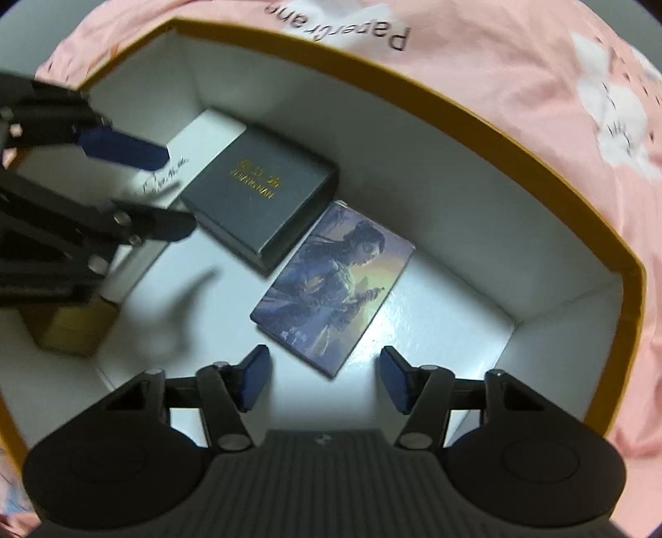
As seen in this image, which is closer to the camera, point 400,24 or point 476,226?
point 476,226

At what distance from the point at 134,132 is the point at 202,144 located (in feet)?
0.178

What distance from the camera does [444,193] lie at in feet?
0.456

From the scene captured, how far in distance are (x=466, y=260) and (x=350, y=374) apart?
96 millimetres

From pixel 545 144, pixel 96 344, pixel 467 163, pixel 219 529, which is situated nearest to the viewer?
pixel 219 529

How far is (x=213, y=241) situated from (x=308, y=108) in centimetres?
11.0

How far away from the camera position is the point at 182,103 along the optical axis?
0.632 ft

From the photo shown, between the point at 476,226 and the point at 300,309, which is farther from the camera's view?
the point at 300,309

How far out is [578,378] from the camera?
9.2cm

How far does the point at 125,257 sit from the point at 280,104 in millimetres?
137

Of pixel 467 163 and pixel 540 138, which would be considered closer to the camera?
pixel 467 163

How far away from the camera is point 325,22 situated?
24.2 cm

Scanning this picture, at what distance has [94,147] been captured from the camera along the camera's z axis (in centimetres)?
11.5

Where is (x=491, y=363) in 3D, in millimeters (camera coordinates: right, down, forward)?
(106, 55, 176)

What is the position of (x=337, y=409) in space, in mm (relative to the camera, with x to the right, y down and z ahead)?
(6, 78, 174)

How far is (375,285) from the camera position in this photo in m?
0.170

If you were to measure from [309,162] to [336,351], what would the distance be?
0.375 ft

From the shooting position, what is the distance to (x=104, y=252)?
0.294 feet

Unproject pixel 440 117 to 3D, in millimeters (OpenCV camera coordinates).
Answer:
(44, -63, 104)

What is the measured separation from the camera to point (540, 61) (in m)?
0.164

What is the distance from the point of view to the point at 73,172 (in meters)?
0.145

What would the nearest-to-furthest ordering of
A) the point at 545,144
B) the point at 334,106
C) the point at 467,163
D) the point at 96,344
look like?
the point at 467,163, the point at 334,106, the point at 545,144, the point at 96,344

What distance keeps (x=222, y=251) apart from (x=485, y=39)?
0.275 m
